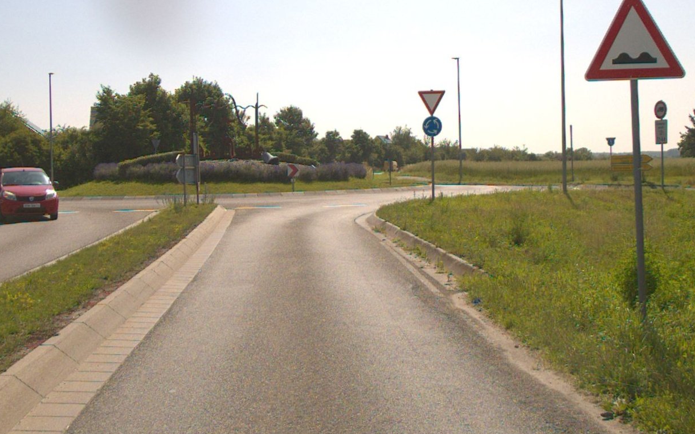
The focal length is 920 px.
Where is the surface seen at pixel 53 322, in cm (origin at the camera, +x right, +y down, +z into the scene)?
(-214, 73, 667)

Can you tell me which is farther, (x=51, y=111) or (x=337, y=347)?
(x=51, y=111)

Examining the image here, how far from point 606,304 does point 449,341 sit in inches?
54.5

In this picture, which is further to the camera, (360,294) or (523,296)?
(360,294)

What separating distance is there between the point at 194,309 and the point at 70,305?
139 cm

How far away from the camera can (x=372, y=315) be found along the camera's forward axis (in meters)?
8.26

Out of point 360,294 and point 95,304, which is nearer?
point 95,304

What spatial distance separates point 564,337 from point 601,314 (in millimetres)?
503

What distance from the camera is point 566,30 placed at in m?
8.06

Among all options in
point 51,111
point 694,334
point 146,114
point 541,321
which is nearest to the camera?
point 694,334

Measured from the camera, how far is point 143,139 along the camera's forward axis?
2872 inches

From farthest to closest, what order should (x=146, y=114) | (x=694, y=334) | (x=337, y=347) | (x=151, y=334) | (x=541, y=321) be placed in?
(x=146, y=114), (x=541, y=321), (x=151, y=334), (x=337, y=347), (x=694, y=334)

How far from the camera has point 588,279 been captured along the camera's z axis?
27.7ft

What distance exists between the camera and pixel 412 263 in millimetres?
12782

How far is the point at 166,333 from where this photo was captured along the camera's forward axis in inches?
279

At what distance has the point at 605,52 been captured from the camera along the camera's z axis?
25.5ft

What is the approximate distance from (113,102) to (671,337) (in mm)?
72943

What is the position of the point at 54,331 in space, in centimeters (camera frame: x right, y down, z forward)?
(-207, 78, 649)

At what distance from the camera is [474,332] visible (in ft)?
24.0

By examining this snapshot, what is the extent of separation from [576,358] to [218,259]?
25.8 ft

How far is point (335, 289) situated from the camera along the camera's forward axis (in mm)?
9972

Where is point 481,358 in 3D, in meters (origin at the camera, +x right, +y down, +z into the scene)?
(0.90, 0.91, 6.30)

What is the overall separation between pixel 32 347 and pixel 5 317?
32.9 inches
